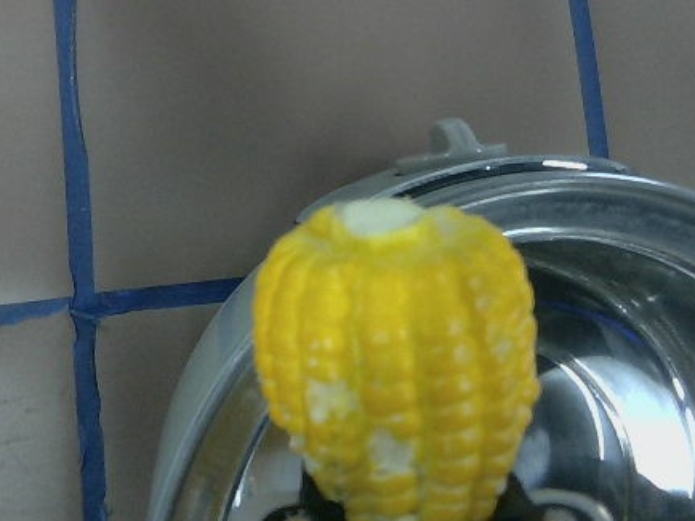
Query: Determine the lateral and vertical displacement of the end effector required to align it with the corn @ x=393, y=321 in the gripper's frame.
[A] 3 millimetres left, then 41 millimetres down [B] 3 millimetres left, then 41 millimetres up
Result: B
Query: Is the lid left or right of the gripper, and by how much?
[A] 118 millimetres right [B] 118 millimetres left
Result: A
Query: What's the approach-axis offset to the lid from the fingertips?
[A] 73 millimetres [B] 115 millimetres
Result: B
